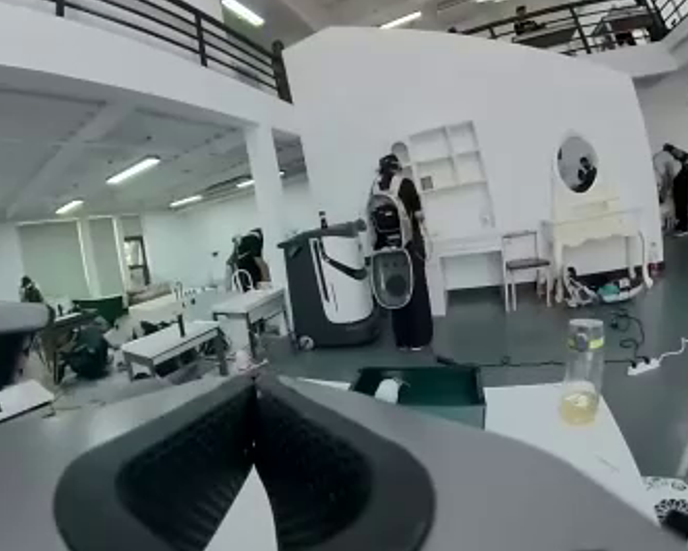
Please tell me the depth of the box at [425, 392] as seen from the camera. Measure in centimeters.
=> around 66.1 centimeters
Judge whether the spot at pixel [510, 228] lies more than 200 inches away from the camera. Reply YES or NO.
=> NO
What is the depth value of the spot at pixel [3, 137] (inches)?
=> around 62.7 inches
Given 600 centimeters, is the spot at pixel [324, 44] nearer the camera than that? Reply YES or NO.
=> YES
